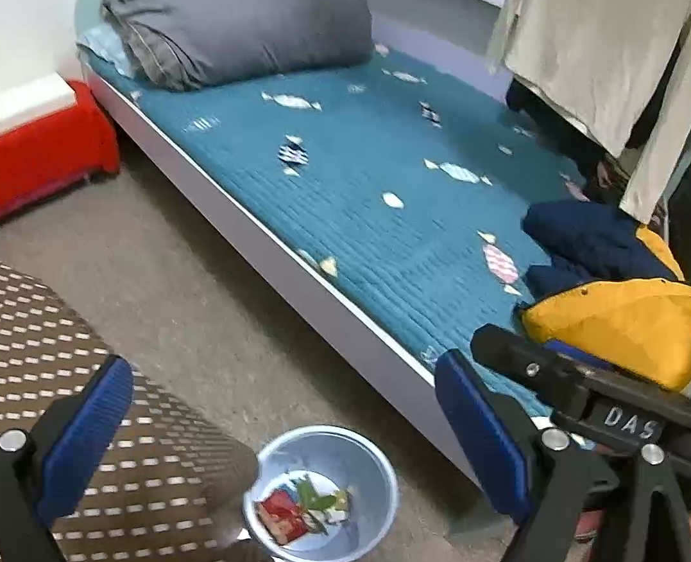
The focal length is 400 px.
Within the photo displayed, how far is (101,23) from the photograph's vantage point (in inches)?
40.76

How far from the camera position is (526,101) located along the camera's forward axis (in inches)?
43.12

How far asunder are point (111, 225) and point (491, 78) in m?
1.52

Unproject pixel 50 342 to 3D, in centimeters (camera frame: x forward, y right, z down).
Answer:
(18.6, -17.4, 4.2)

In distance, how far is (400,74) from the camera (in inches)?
53.13

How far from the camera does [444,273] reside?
0.69 metres

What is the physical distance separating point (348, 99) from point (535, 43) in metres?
0.64

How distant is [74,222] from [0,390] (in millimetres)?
1219

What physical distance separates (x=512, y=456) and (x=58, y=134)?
4.617 feet

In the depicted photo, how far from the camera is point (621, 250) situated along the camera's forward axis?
24.62 inches

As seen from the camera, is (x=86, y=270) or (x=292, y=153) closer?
(x=292, y=153)

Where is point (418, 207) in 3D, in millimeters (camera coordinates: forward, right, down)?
(796, 152, -148)

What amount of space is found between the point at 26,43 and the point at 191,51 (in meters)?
0.78

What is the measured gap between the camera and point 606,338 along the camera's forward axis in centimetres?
49.0

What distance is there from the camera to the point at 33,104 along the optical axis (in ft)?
2.91

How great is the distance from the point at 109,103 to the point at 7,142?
0.39 meters

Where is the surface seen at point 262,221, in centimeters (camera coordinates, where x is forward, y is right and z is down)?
(71.2, -15.3, -10.9)

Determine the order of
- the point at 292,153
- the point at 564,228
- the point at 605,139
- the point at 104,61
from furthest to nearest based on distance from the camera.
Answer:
1. the point at 104,61
2. the point at 292,153
3. the point at 564,228
4. the point at 605,139

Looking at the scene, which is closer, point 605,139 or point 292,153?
point 605,139

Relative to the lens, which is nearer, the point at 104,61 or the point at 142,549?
the point at 142,549

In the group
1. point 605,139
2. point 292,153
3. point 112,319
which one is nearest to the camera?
point 605,139

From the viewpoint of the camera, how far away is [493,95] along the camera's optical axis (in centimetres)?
137.6

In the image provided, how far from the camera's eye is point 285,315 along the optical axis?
1.06m
